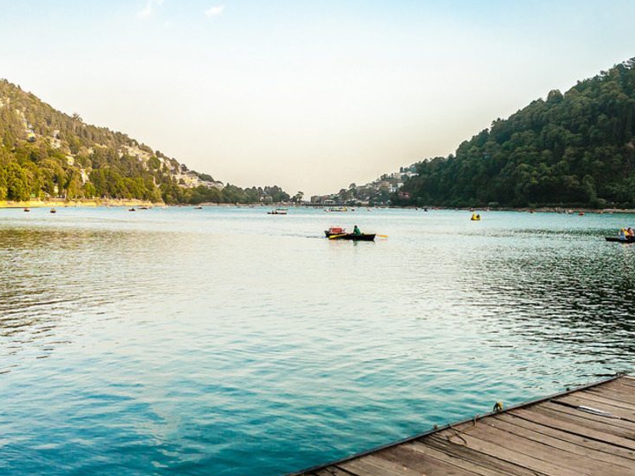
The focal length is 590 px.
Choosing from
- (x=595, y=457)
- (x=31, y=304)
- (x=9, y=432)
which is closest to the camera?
(x=595, y=457)

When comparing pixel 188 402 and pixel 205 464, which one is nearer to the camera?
pixel 205 464

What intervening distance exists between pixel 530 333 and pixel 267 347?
10.5 metres

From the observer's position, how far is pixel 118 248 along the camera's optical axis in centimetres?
6384

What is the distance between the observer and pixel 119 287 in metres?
35.0

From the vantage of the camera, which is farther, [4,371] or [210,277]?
[210,277]

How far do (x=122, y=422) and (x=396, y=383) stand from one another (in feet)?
23.6

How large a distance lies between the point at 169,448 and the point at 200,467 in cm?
115

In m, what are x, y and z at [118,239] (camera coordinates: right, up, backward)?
(-25.68, -0.17, -77.95)

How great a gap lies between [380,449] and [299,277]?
32780 millimetres

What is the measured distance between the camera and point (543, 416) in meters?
10.5

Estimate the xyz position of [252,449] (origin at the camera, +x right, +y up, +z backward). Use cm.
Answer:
(-127, -418, -1178)

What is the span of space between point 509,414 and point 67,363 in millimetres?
13326

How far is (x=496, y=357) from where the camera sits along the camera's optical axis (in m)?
19.3

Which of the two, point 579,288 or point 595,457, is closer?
point 595,457

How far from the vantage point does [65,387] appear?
621 inches

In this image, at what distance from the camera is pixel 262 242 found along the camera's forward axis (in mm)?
79920

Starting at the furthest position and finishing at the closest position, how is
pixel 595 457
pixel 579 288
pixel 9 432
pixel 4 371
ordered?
pixel 579 288
pixel 4 371
pixel 9 432
pixel 595 457

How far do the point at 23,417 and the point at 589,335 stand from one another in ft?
63.6

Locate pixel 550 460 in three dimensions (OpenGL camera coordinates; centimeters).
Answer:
(337, -322, -842)

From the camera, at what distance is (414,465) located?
328 inches

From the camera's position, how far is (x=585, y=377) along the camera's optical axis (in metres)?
16.7

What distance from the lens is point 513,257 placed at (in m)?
58.4
